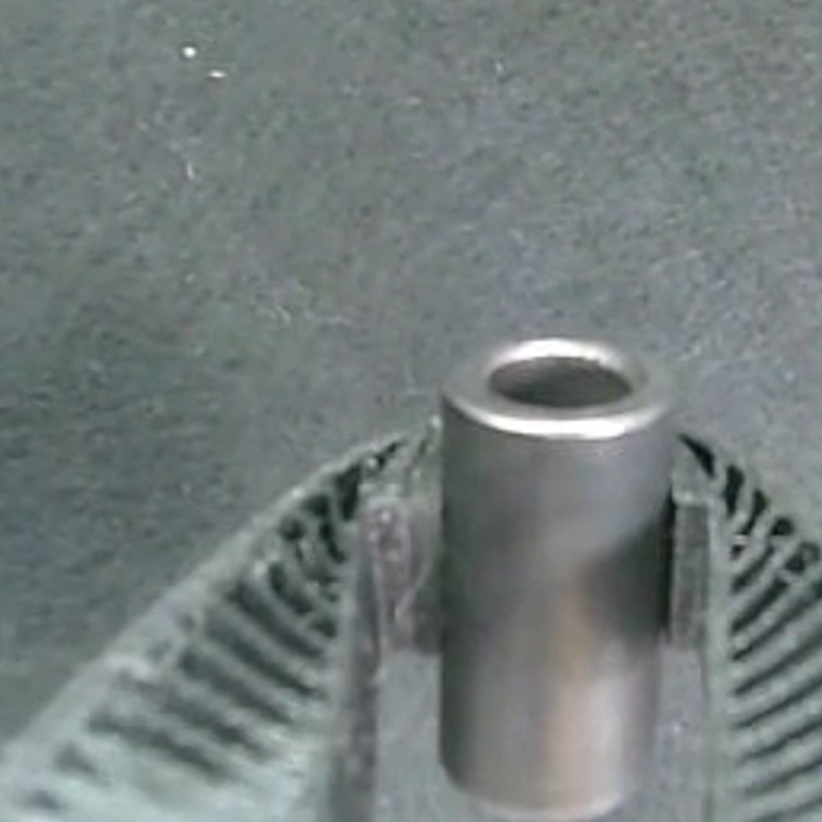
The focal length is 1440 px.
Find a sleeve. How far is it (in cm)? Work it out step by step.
Location: (552, 619)
Opposite edges: (538, 819), (565, 342)
Apparent size = √((565 − 538)² + (819 − 342)²) = 478 px
Real size ≈ 4.0 cm
Depth = focal length × real size / apparent size = 1440 × 4.0 / 478 = 12.1 cm
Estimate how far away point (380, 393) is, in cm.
18.2
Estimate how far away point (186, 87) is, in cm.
18.0
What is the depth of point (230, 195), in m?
0.180
